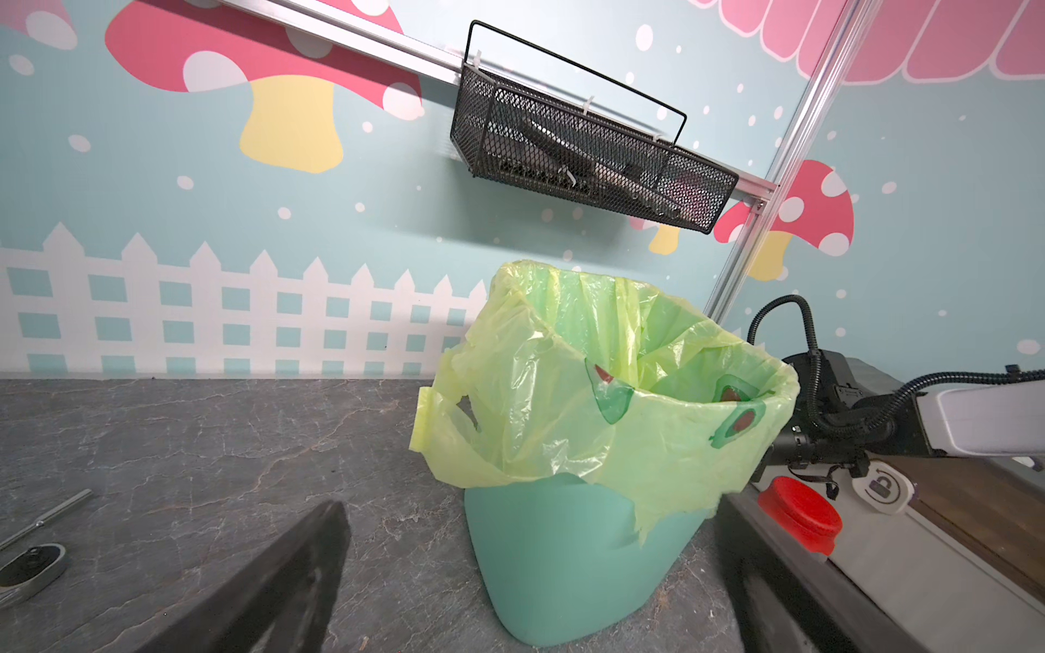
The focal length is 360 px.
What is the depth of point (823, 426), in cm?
36.0
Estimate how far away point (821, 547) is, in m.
0.358
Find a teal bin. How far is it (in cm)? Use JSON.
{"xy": [567, 570], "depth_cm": 26.0}
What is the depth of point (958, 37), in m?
0.555
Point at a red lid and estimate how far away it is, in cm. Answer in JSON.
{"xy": [789, 499], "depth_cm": 37.6}
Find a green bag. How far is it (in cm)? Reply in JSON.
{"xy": [611, 388], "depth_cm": 19.4}
